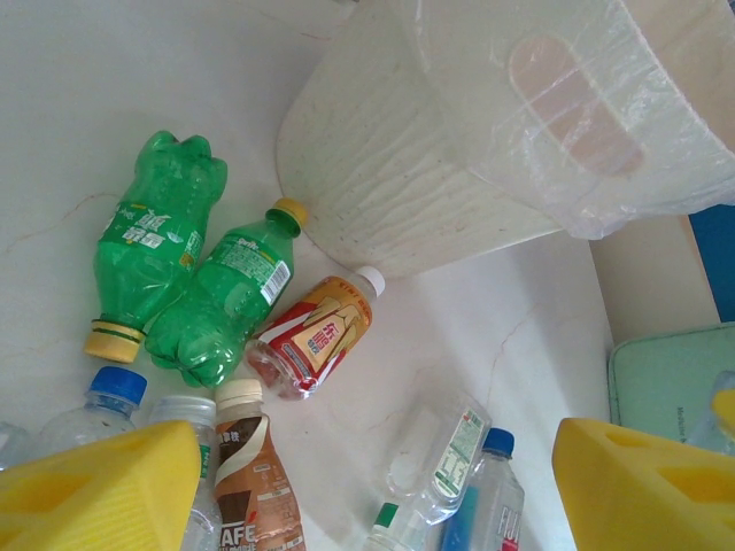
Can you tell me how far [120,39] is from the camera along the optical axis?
0.37 m

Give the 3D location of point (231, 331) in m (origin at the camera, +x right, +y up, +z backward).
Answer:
(-0.091, -0.038, -0.301)

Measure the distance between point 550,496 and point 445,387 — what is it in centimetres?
19.7

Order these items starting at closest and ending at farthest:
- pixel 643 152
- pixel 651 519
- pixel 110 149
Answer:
pixel 651 519, pixel 643 152, pixel 110 149

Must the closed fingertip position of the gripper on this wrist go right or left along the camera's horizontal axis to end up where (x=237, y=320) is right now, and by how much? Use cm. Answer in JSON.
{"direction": "left", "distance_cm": 9.0}

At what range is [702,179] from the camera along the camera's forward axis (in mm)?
232

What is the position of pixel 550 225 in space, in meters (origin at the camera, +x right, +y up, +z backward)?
(0.121, 0.033, -0.300)

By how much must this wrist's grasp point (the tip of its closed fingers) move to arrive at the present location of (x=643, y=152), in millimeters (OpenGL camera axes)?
(132, 94, -123)

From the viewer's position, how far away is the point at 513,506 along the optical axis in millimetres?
407

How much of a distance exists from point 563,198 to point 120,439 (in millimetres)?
238

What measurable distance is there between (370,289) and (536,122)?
206 millimetres

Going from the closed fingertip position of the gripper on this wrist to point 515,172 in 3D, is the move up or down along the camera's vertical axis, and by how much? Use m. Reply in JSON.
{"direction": "up", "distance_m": 0.089}

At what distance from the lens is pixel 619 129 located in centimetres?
20.9

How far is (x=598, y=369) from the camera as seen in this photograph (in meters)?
0.65

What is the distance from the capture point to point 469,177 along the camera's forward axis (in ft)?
0.90

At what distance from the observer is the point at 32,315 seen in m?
0.28

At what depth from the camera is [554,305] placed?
0.63m

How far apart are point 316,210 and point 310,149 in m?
0.05

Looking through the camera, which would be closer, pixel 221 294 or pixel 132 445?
pixel 132 445

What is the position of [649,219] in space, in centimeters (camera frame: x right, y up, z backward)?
(45.4, 8.9, -72.3)

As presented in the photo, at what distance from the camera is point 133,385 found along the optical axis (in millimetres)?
277

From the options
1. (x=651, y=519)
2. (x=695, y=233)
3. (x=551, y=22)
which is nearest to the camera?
(x=651, y=519)

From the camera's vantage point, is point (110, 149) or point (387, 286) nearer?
point (110, 149)

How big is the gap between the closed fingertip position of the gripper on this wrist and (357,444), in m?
0.32

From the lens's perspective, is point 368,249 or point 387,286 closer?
point 368,249

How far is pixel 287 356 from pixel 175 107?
235mm

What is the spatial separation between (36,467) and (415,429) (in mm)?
391
